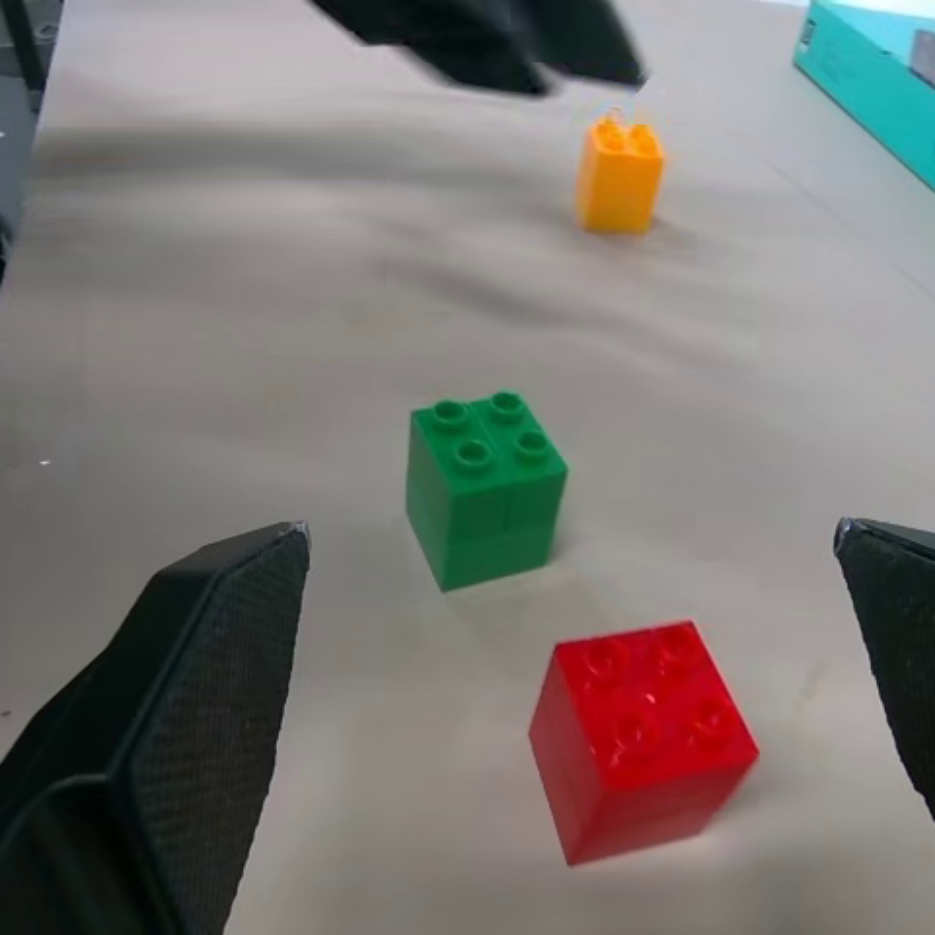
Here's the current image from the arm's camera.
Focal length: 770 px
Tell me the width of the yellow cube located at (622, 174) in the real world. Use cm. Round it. 4 centimeters
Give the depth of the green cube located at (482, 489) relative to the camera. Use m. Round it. 0.18 meters
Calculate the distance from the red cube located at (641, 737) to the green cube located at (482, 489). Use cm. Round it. 7 centimeters
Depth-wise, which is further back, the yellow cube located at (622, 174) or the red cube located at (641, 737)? the yellow cube
